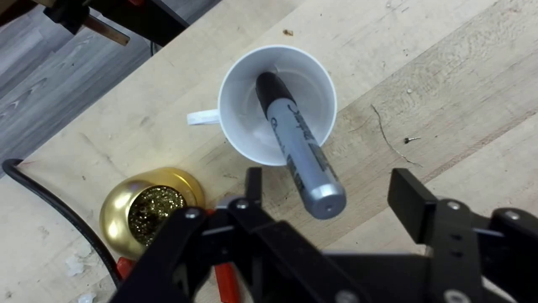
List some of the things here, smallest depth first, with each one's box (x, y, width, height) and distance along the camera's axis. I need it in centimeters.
- gray marker pen: [256, 72, 90, 147]; 13.9 cm
- white mug: [187, 45, 150, 121]; 22.4 cm

